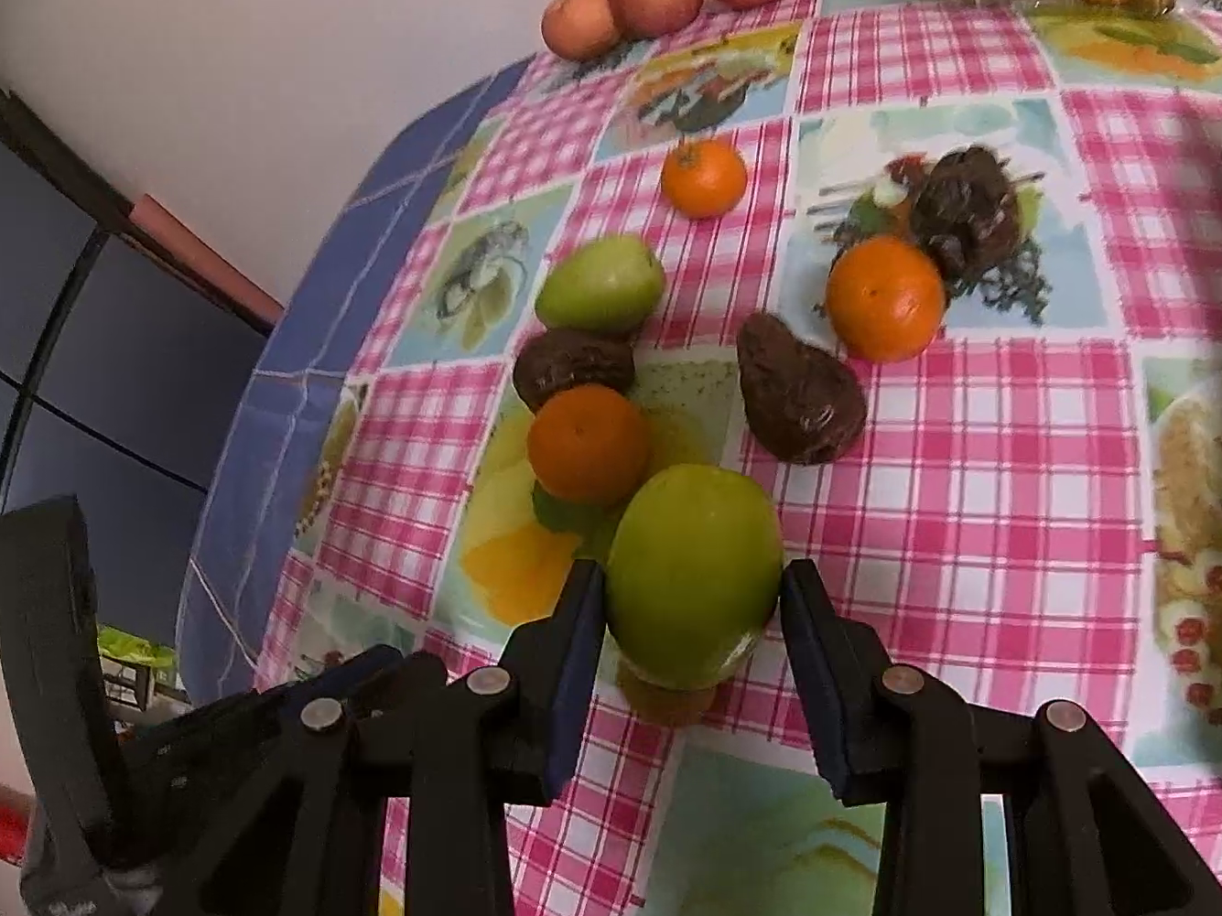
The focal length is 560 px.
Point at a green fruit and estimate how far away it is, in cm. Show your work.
Position in the image: (697, 544)
Opposite edges: (608, 556), (775, 598)
Apparent span = sqrt((775 - 608)^2 + (598 - 556)^2) = 172 px
Actual span: about 3.5 cm
Depth = focal length * actual span / apparent span = 560 * 3.5 / 172 = 11.4 cm
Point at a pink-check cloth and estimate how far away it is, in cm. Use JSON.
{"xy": [982, 527], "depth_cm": 13.1}
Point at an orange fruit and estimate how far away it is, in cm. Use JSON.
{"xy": [885, 291], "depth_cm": 14.2}
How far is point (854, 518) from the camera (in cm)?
14.9
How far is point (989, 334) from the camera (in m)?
0.151
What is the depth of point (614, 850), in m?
0.133
